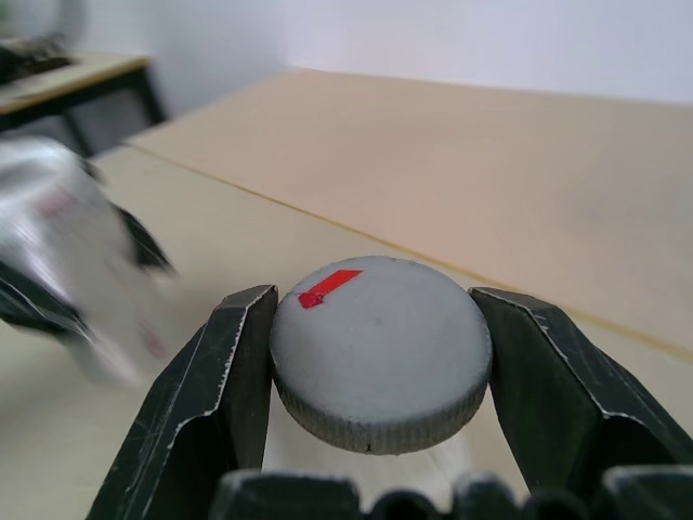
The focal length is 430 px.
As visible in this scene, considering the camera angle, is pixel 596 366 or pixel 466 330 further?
pixel 466 330

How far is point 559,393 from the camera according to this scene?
64 mm

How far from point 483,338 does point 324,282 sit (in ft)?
0.125

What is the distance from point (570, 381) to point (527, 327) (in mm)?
13

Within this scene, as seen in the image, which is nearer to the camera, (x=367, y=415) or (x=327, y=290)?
(x=367, y=415)

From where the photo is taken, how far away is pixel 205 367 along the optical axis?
0.210ft

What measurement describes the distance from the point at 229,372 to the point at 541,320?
5.2cm

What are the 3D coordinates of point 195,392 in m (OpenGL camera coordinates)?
(-0.021, -0.019, -0.061)

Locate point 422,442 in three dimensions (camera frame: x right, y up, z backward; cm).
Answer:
(1.5, -3.2, -7.5)

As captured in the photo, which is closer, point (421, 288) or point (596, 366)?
point (596, 366)

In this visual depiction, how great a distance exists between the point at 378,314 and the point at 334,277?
0.056ft

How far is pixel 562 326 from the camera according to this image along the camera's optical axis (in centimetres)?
7.1

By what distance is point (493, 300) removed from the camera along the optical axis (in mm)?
89

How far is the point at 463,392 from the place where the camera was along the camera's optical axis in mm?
76

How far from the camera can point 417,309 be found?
0.092 meters

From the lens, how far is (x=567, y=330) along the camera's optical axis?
0.229 feet

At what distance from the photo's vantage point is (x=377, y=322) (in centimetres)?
8.9

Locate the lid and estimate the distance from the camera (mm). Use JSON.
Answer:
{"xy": [379, 346], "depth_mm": 84}
